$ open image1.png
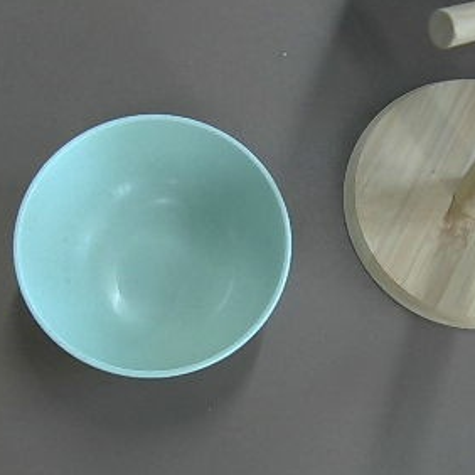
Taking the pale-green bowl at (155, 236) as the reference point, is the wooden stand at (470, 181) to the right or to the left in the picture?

right

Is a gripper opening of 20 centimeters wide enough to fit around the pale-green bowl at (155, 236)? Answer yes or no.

Yes.

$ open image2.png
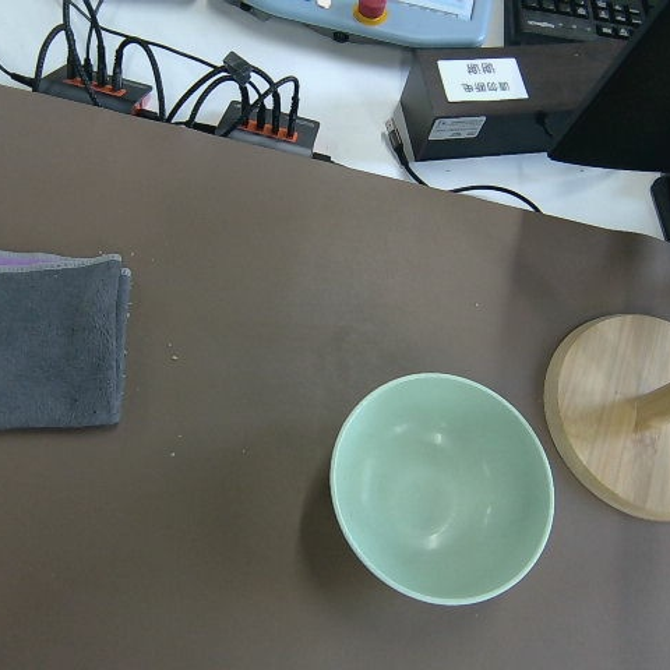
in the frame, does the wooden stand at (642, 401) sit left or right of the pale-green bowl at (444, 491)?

right

